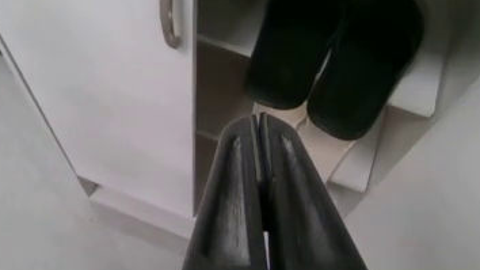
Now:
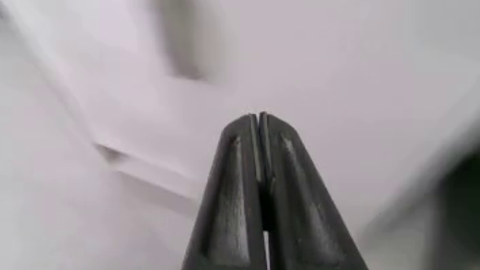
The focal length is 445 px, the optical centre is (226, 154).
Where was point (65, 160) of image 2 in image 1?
[40, 189]
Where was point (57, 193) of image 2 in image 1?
[31, 222]
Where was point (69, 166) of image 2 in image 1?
[44, 195]
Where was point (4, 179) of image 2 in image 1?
out of view
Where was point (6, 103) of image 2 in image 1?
out of view
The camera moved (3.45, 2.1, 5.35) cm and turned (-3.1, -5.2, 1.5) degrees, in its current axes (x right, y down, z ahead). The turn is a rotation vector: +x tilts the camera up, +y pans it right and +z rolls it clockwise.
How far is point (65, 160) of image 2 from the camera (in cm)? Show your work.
In image 1: (40, 189)
Lens distortion: small
Corrected for the turn = (40, 189) rotated by (3.1, 5.2, -1.5) degrees = (87, 168)
Shift in x = 87 - 65 = 22 px
Pixels from centre = 87 - 226 = -139 px
Depth = (focal length × move right - pixels from centre × move ahead) / shift = (445 × 3.45 - (-139) × 5.35) / 22 = (1535.25 - (-743.65)) / 22 = 2278.9 / 22 = 103.6 cm
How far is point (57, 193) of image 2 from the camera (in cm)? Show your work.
In image 1: (31, 222)
Lens distortion: small
Corrected for the turn = (31, 222) rotated by (3.1, 5.2, -1.5) degrees = (80, 200)
Shift in x = 80 - 57 = 23 px
Pixels from centre = 80 - 226 = -146 px
Depth = (focal length × move right - pixels from centre × move ahead) / shift = (445 × 3.45 - (-146) × 5.35) / 23 = (1535.25 - (-781.1)) / 23 = 2316.35 / 23 = 100.7 cm
